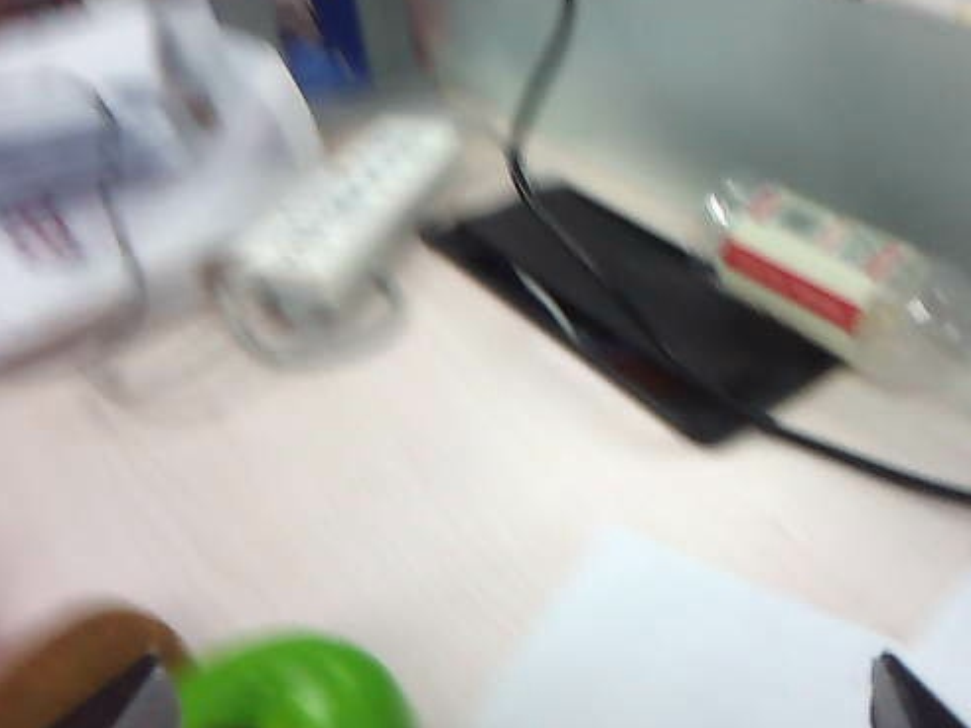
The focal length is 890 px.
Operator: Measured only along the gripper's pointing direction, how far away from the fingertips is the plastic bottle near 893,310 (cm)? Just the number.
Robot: 29.6
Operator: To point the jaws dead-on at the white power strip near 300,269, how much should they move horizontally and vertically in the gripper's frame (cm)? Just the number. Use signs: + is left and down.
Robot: (15.8, 14.5)
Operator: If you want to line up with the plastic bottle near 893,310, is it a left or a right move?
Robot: right
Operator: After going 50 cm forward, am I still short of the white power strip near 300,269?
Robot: no
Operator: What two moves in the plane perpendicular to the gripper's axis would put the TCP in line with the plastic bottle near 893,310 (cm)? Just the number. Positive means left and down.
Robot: (-13.6, 13.3)
